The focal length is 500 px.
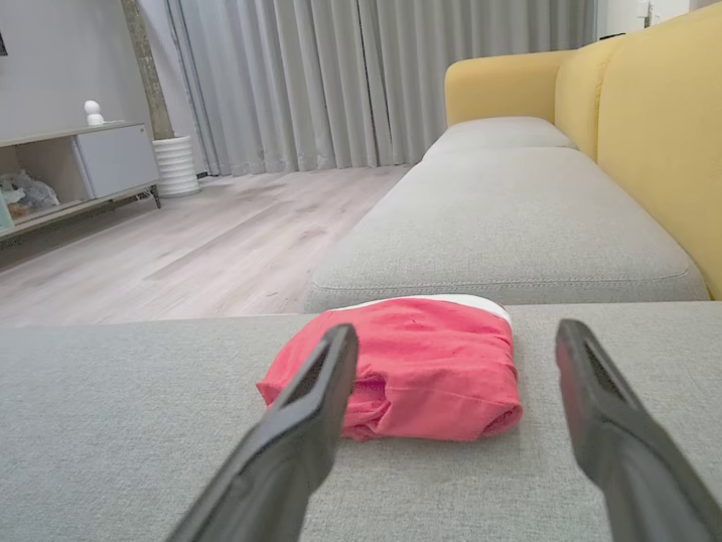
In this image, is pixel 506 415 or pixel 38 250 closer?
pixel 506 415

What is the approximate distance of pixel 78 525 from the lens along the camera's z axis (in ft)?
0.91

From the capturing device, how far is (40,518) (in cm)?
28.7

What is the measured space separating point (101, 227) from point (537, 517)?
3.03 metres

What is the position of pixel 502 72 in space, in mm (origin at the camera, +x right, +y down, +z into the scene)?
(748, -1053, 2591)

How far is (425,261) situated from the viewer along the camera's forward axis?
683 mm

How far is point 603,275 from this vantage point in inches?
23.29

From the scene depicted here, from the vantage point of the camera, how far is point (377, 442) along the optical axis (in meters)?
0.29

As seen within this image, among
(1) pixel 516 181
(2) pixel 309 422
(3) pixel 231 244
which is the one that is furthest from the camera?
(3) pixel 231 244

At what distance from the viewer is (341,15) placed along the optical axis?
3.51m

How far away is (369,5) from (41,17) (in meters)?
1.84

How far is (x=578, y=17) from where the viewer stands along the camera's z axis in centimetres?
309.8

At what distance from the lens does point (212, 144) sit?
4051 mm

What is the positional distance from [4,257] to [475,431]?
2771 mm

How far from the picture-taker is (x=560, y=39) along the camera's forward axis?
10.396 ft

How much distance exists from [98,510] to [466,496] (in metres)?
0.20

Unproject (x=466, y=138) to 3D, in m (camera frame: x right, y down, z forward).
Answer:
(0.417, -0.523, 1.949)

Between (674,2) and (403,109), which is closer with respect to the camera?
(674,2)

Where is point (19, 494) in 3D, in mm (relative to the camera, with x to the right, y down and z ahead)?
(-194, 128, 309)

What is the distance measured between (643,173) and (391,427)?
90.7 centimetres

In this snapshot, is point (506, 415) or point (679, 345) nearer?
point (506, 415)

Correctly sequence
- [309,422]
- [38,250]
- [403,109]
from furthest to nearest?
[403,109] > [38,250] > [309,422]

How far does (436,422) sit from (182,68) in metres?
4.18
